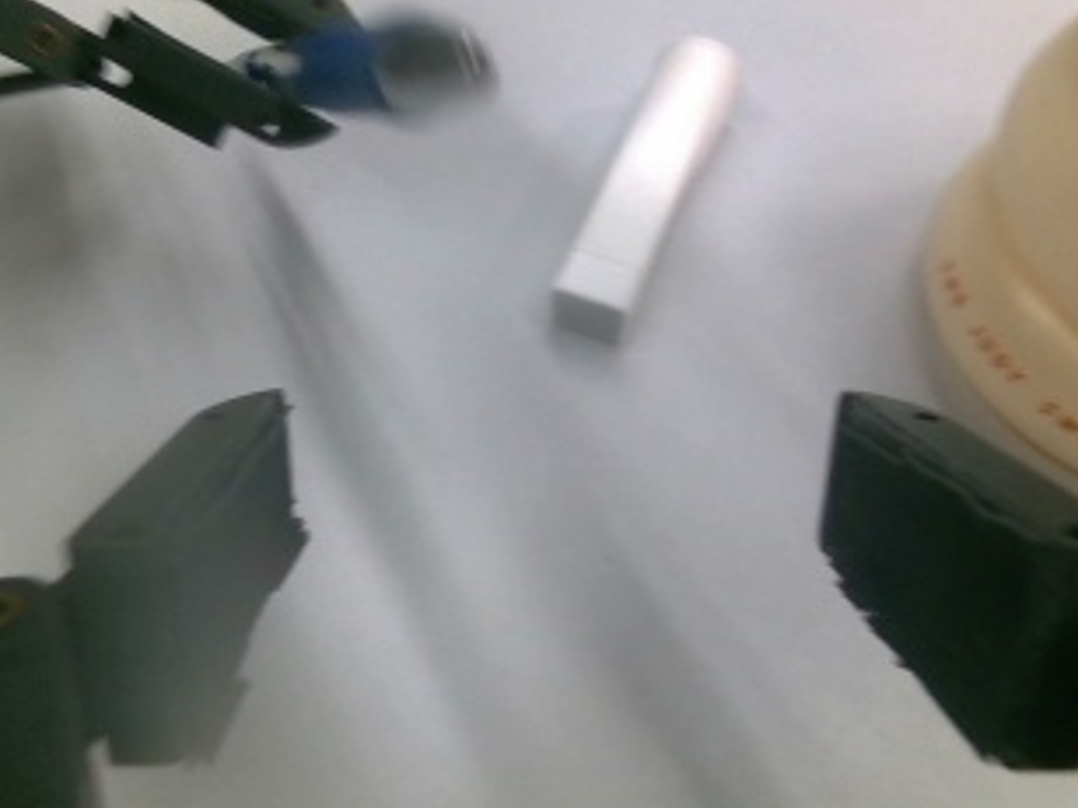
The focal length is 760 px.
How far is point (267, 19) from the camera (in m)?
0.14
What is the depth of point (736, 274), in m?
0.20
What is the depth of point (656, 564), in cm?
16.3
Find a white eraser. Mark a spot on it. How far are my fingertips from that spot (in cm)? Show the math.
Where the fingertips would meet: at (548, 431), depth ~ 11.2 cm
White eraser: at (677, 127), depth ~ 19.3 cm
Ahead = object depth - fingertip depth = 19.3 - 11.2 = 8.1 cm
Right of the fingertips ~ 3.9 cm
Down from the fingertips ~ -7.2 cm
Distance = sqrt(ahead**2 + right**2 + down**2) = sqrt(8.1**2 + 3.9**2 + (-7.2)**2) = 11.5 cm
